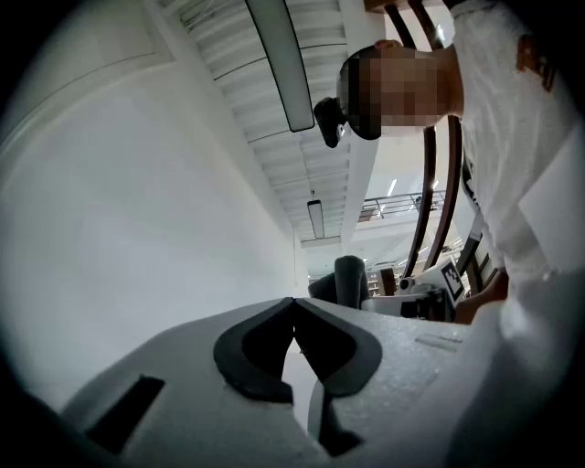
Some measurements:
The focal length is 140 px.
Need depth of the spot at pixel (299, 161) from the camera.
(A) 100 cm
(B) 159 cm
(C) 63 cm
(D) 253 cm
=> (B)
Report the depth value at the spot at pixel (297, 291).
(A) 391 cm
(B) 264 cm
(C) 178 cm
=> (B)
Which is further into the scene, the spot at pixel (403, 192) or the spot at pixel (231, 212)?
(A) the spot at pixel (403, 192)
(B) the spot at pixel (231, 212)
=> (A)
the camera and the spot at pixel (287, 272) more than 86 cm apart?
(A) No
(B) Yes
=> (B)
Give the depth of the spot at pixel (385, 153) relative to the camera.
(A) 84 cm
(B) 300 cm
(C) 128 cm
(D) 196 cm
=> (B)
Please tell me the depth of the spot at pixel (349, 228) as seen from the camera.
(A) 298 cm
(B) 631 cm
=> (A)
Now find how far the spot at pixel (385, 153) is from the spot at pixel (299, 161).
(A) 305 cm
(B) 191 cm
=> (A)
